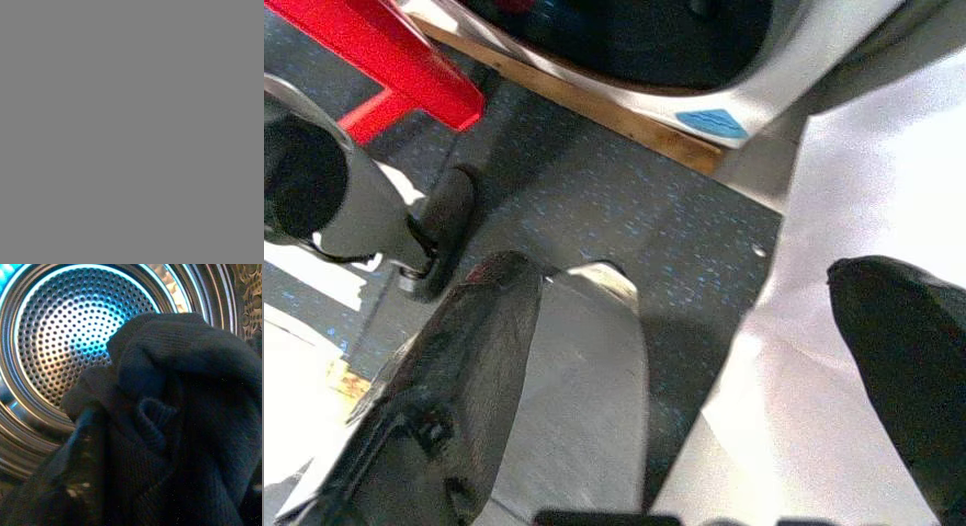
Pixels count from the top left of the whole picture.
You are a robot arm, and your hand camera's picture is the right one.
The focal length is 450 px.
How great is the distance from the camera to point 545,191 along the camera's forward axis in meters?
0.61

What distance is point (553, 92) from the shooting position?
643 mm

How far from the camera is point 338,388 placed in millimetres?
657

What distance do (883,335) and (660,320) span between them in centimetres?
52.3

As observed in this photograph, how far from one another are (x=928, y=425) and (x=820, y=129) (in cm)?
27.5

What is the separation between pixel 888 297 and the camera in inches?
3.10

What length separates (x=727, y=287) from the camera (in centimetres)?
58.7

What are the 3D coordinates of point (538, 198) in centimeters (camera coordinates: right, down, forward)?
(-10.4, -8.1, 60.9)

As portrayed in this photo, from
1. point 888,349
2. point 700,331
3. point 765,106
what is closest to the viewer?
point 888,349

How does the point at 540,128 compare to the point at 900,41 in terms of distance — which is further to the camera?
the point at 540,128

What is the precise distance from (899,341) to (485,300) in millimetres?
70

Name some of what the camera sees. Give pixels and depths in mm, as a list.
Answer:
- red bar (385, 55): 434 mm
- dark floor (628, 208): 601 mm

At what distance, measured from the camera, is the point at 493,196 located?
61.2cm

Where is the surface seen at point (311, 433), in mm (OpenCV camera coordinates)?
(-453, 263, 664)

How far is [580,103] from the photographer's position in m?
0.64

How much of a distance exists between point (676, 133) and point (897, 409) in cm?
60.6

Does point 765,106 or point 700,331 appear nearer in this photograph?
point 765,106

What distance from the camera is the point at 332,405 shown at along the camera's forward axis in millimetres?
659
